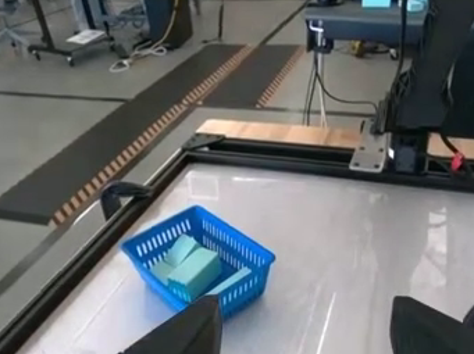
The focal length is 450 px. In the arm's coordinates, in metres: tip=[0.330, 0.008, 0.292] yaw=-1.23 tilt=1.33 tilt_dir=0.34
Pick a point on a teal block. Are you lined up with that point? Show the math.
Teal block: at (193, 275)
Spot straight below the gripper: below the picture
Gap right in the picture: about -0.098 m
Gap up in the picture: about 0.319 m
Picture right, in the arm's axes = (cos(yaw), sin(yaw)) = (cos(-1.23), sin(-1.23)) = (0.334, -0.942)
Picture up, in the arm's axes = (-sin(yaw), cos(yaw)) = (0.942, 0.334)
Move = gap right * picture right + gap up * picture up = -0.098 * (0.334, -0.942) + 0.319 * (0.942, 0.334) = (0.268, 0.199) m
New position = tip + move = (0.330, 0.008) + (0.268, 0.199) = (0.598, 0.207) m
Distance to move = sqrt(0.268^2 + 0.199^2) = 0.334 m
Lined up (within 0.02 m)? 0.334 >= 0.02, so no
